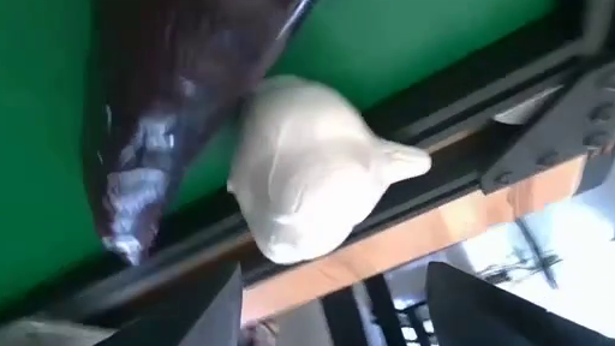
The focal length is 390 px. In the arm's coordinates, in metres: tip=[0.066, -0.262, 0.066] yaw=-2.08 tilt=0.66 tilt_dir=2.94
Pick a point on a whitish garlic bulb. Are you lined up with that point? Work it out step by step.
Whitish garlic bulb: pixel (312, 172)
Spot straight below the gripper: (319, 228)
Offset right in the picture ≈ 0.000 m
Offset up in the picture ≈ 0.014 m
Picture right, in the arm's axes = (cos(yaw), sin(yaw)) = (cos(-2.08), sin(-2.08)) = (-0.487, -0.873)
Picture up, in the arm's axes = (-sin(yaw), cos(yaw)) = (0.873, -0.487)
Move = offset right × picture right + offset up × picture up = 0.000 × (-0.487, -0.873) + 0.014 × (0.873, -0.487) = (0.012, -0.007) m
Target = tip + move = (0.066, -0.262) + (0.012, -0.007) = (0.078, -0.269) m
Length of the move = √(0.012² + (-0.007)²) = 0.014 m
Lined up (within 0.02 m)? 0.014 < 0.02, so yes
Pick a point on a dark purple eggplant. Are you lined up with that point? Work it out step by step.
Dark purple eggplant: pixel (169, 100)
Spot straight below the gripper: (319, 228)
Offset right in the picture ≈ -0.034 m
Offset up in the picture ≈ 0.036 m
Picture right, in the arm's axes = (cos(yaw), sin(yaw)) = (cos(-2.08), sin(-2.08)) = (-0.487, -0.873)
Picture up, in the arm's axes = (-sin(yaw), cos(yaw)) = (0.873, -0.487)
Move = offset right × picture right + offset up × picture up = -0.034 × (-0.487, -0.873) + 0.036 × (0.873, -0.487) = (0.048, 0.012) m
Target = tip + move = (0.066, -0.262) + (0.048, 0.012) = (0.114, -0.250) m
Length of the move = √(0.048² + 0.012²) = 0.049 m
Lined up (within 0.02 m)? 0.049 ≥ 0.02, so no
